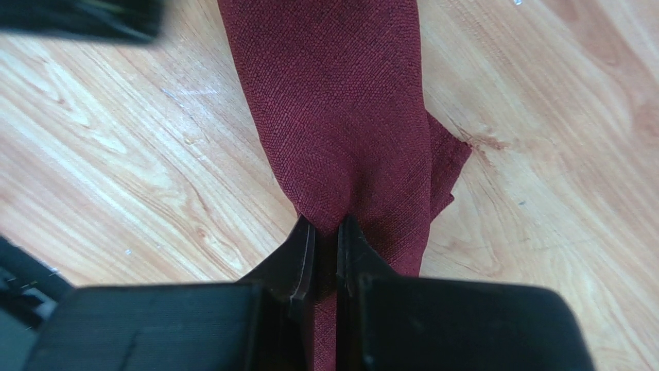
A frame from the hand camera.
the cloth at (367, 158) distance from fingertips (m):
0.04
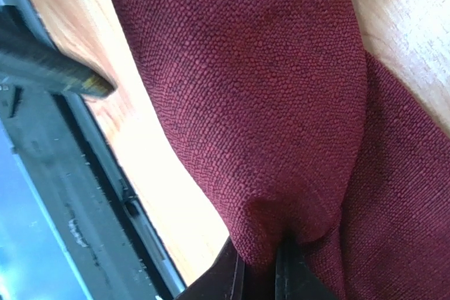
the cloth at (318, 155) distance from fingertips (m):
0.05
